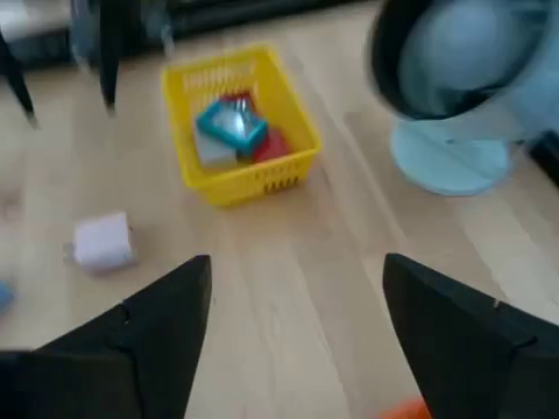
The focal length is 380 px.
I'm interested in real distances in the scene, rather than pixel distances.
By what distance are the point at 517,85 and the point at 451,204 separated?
14.3 centimetres

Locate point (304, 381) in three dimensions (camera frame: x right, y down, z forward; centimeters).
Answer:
(1.7, 12.0, 26.4)

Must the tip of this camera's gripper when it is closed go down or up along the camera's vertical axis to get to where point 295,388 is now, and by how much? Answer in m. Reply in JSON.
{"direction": "down", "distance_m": 0.106}

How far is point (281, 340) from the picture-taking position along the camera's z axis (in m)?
0.280

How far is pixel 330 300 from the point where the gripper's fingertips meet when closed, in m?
0.195

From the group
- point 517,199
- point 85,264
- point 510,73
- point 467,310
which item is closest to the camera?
point 467,310

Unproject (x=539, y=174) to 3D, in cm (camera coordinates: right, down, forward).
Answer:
(23.7, -3.2, 34.9)

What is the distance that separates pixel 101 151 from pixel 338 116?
0.252 meters

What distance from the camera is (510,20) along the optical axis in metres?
0.230

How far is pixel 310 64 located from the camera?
1.473ft

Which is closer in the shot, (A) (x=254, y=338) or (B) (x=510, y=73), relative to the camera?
(B) (x=510, y=73)

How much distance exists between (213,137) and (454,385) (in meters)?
0.319

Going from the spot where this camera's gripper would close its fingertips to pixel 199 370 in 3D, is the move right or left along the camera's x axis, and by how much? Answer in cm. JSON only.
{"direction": "left", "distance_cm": 6.4}

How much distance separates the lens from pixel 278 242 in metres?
0.323

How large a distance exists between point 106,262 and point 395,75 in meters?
0.268

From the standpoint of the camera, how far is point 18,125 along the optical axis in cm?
41.8

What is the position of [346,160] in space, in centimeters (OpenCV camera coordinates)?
(6.5, -4.8, 36.9)

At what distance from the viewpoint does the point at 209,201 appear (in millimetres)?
333

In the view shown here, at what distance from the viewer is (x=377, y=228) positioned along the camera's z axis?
32.6 centimetres

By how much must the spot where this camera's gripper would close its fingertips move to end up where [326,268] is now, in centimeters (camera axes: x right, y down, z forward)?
(3.1, 3.0, 19.9)

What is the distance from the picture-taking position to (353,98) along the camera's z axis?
1.360 feet

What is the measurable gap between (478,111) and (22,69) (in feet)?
1.669

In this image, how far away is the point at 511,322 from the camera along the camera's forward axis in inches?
2.61

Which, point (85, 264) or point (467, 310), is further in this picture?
point (85, 264)

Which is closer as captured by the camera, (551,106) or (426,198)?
(551,106)

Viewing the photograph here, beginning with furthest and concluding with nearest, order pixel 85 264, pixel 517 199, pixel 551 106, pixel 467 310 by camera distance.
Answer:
1. pixel 517 199
2. pixel 85 264
3. pixel 551 106
4. pixel 467 310

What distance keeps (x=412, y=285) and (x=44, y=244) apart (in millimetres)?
344
